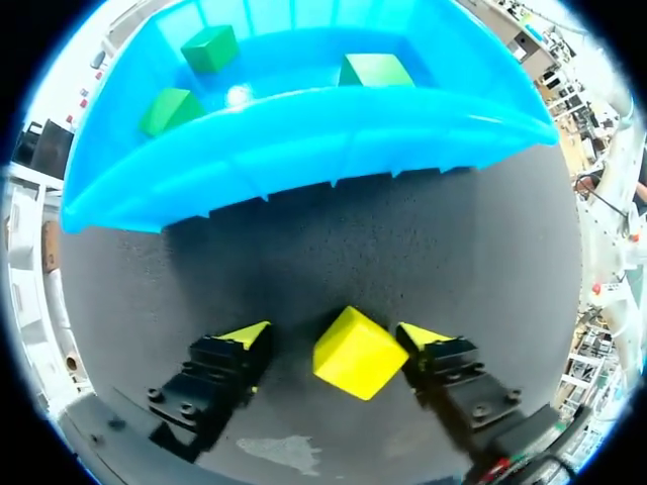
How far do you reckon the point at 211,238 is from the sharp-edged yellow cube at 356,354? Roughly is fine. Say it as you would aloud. Nine centimetres.
